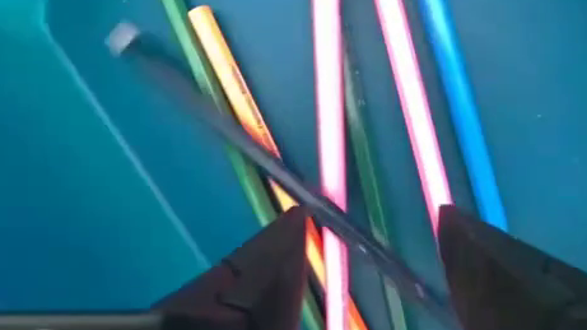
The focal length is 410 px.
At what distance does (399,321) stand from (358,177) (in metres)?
0.05

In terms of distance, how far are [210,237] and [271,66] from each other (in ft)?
0.22

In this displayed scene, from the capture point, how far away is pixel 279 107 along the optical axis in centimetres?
14.3

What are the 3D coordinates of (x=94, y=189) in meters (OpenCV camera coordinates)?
(-0.069, 0.008, 0.151)

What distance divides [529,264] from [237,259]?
0.05 m

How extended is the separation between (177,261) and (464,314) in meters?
0.11

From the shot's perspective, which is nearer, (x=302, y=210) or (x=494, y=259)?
(x=494, y=259)

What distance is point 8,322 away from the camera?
0.04m

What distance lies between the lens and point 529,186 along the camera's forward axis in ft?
0.41

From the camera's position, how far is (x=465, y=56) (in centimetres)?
12.4

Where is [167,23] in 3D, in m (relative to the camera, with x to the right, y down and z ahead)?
(-0.043, -0.049, 0.146)

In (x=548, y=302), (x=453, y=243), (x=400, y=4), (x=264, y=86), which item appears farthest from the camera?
(x=264, y=86)

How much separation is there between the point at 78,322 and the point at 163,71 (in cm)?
12.5

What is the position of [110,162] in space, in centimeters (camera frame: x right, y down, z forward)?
(-6.6, -0.1, 15.7)

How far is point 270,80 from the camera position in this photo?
0.465ft

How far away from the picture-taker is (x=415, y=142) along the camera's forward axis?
0.415 ft

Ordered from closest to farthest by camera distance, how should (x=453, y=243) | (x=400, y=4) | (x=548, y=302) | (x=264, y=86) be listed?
(x=548, y=302)
(x=453, y=243)
(x=400, y=4)
(x=264, y=86)

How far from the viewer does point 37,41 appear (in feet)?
0.51

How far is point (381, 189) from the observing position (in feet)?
0.45

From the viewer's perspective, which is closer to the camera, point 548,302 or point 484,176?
point 548,302

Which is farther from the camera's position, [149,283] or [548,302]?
[149,283]

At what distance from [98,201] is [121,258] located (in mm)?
21

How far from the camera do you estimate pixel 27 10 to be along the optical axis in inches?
5.94
